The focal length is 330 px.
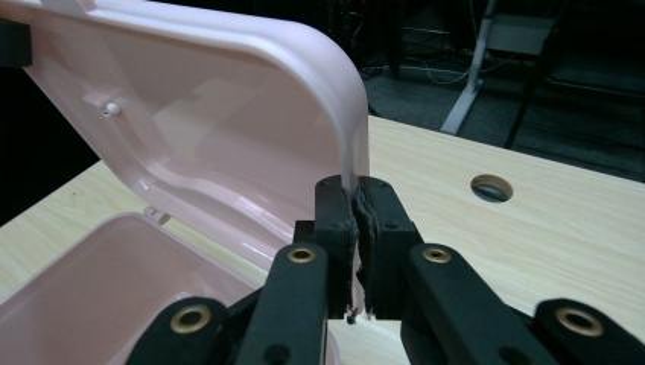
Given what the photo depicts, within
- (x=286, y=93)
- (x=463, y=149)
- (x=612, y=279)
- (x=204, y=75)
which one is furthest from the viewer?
(x=463, y=149)

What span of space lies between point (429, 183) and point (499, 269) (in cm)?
13.6

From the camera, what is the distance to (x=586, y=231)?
362 mm

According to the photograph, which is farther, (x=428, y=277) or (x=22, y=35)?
(x=22, y=35)

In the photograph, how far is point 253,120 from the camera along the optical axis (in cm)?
16.6

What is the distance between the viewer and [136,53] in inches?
6.80

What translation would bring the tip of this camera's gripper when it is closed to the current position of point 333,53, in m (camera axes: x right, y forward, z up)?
(-0.006, -0.022, 0.042)

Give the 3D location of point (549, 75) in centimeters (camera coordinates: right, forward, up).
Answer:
(70.0, 100.7, 32.8)

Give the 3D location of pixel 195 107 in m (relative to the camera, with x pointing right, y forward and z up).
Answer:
(-0.070, 0.183, 0.042)

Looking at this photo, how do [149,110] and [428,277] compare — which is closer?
[428,277]

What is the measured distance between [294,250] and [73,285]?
269 mm

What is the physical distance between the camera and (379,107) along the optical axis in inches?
65.76

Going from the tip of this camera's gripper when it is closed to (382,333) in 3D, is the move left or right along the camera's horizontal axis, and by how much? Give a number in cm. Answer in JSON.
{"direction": "right", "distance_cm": 4.7}

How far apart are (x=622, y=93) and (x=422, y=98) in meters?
0.855

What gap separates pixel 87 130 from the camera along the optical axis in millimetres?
226

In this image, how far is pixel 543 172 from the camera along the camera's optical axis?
430 mm

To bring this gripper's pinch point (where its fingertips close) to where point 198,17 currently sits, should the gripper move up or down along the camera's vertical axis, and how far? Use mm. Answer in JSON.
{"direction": "up", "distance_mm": 53}

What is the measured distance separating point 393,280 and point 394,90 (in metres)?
1.804

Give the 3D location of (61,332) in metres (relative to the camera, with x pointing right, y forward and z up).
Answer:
(-0.205, 0.258, -0.118)

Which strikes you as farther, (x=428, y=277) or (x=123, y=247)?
(x=123, y=247)

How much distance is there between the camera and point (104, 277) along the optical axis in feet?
0.900

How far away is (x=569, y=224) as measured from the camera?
371 millimetres

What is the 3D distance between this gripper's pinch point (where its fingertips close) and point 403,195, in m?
0.324

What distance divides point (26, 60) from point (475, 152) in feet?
1.563

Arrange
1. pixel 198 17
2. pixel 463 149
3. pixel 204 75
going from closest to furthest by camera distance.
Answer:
pixel 198 17 → pixel 204 75 → pixel 463 149

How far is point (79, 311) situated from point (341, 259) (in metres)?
0.288

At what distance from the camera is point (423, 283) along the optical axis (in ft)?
0.208
